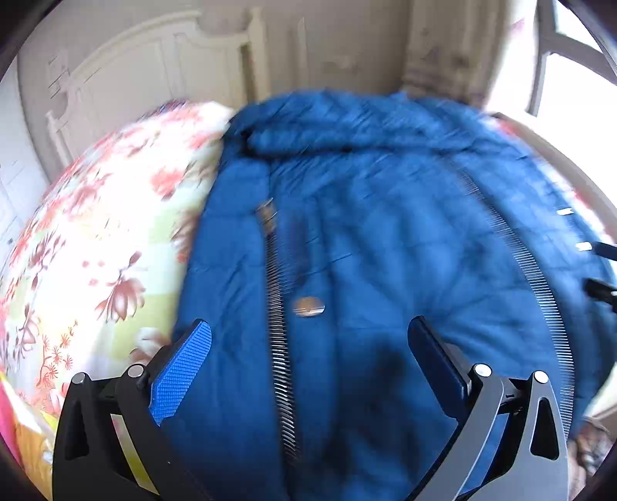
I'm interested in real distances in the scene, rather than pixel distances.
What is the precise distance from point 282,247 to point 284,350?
0.233ft

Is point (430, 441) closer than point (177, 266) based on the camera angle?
Yes

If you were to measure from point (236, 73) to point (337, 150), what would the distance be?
1025 millimetres

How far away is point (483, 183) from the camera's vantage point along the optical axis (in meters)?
0.197

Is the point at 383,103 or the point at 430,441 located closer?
the point at 430,441

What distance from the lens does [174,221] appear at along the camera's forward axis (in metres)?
0.211

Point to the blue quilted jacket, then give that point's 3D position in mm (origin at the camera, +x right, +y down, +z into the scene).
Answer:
(386, 239), at (50, -11, 151)

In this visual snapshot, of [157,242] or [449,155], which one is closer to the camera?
[157,242]

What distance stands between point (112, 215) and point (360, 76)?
48.35 inches

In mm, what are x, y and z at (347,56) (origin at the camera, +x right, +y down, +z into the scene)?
(183, -966, 851)

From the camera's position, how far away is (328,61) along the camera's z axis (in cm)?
86.7

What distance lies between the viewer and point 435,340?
0.083 m

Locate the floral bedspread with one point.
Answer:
(96, 251)

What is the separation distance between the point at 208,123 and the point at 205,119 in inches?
0.63

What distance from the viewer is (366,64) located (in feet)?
2.894

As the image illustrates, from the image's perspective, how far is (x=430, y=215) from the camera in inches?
6.43

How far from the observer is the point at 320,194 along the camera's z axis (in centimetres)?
19.0

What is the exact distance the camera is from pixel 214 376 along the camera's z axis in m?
0.103

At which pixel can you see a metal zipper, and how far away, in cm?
[280, 347], 11.5 cm

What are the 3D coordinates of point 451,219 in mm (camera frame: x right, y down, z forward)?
(111, -28, 161)
